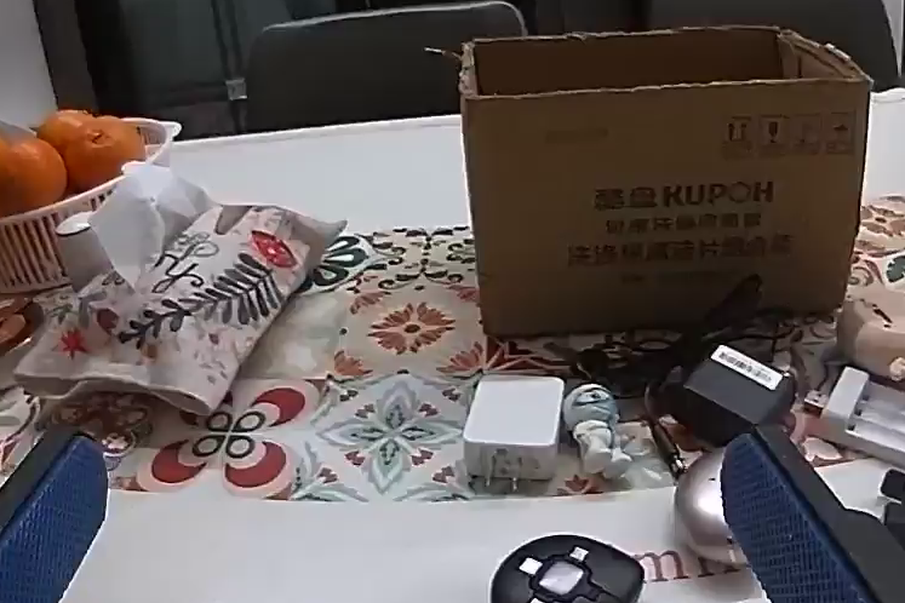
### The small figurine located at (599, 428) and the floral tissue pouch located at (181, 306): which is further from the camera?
The floral tissue pouch.

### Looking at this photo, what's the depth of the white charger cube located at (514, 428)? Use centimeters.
34.0 centimeters.

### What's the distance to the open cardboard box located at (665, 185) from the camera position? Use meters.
0.380 meters.

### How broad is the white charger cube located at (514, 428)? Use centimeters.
4.6 centimeters.

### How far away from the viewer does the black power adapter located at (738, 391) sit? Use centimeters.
32.6 centimeters.

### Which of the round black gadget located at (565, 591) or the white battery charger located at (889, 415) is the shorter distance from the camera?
The round black gadget.

